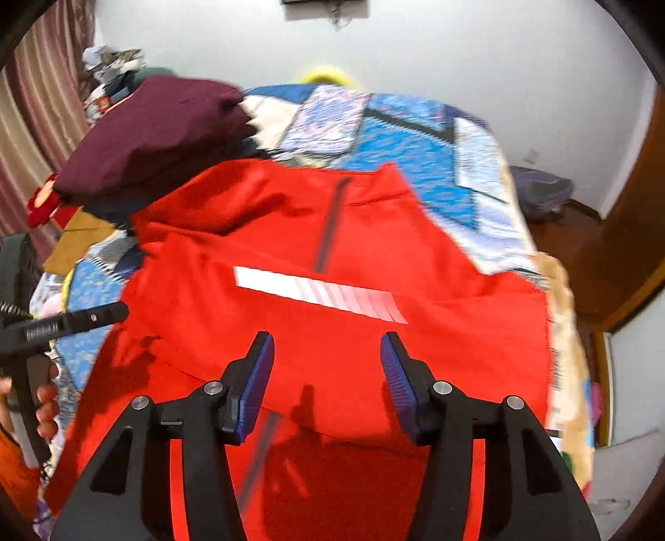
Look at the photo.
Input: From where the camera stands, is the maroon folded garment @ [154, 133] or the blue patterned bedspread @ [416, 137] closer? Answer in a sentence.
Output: It looks like the maroon folded garment is nearer.
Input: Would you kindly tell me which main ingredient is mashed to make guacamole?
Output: Avocado
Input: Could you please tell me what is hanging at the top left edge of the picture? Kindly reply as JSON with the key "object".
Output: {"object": "striped curtain"}
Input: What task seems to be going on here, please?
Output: Folding clothes
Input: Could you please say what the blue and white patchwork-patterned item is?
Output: A bedspread
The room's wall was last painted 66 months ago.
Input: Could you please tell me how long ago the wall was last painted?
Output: 66 months ago
